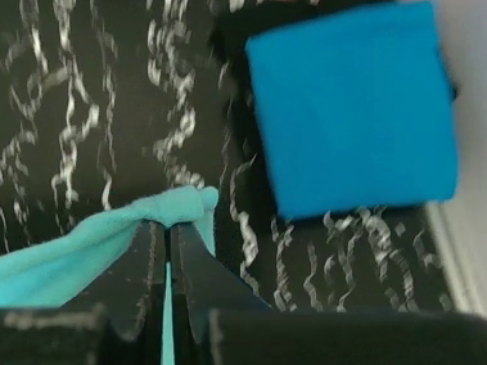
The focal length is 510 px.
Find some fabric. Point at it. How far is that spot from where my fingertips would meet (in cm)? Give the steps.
Where the fingertips would meet: at (167, 224), depth ~ 14.9 cm
Fabric: at (352, 94), depth ~ 50.7 cm
Ahead = object depth - fingertip depth = 50.7 - 14.9 = 35.8 cm
Right of the fingertips ~ 18.3 cm
Down from the fingertips ~ -8.4 cm
Distance = sqrt(ahead**2 + right**2 + down**2) = sqrt(35.8**2 + 18.3**2 + (-8.4)**2) = 41.1 cm
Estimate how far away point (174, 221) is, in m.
0.136
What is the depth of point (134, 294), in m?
0.086
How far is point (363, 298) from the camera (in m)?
0.514
